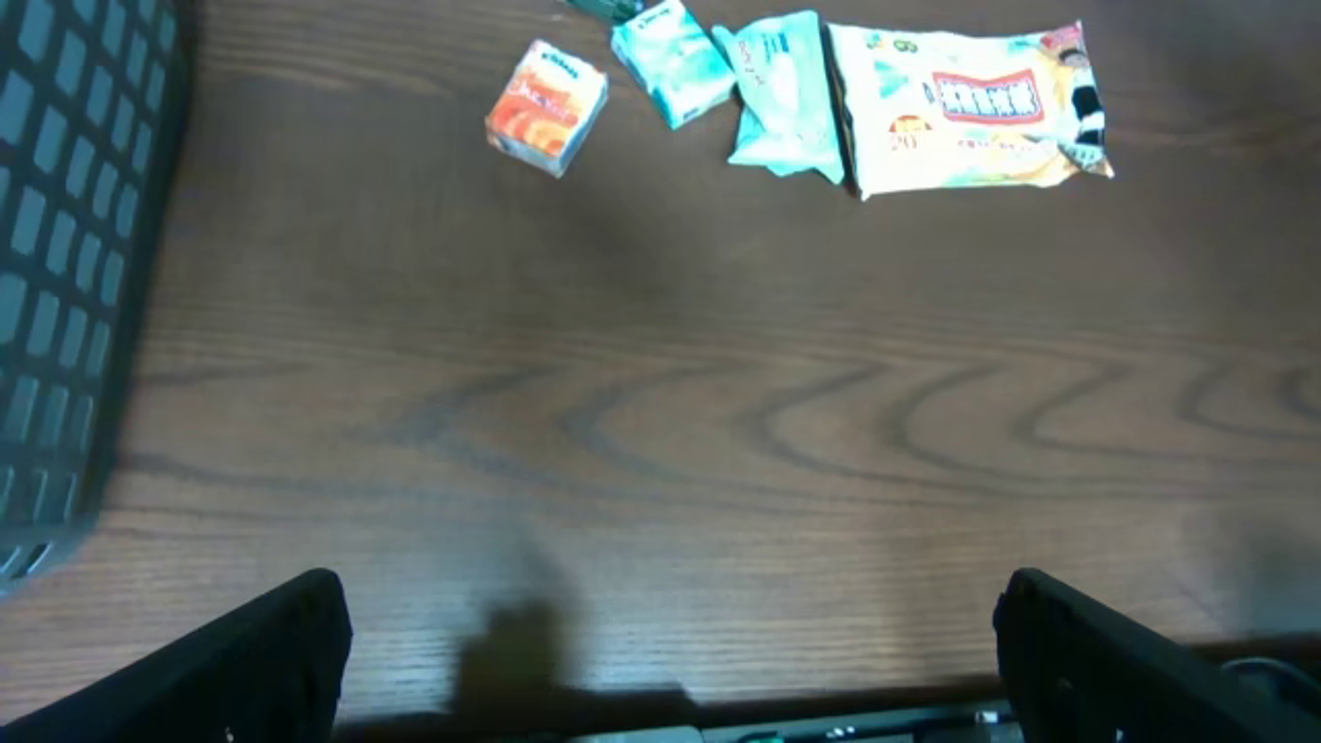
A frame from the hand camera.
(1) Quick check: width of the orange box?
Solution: 5.6 cm
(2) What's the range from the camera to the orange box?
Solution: 41.6 cm
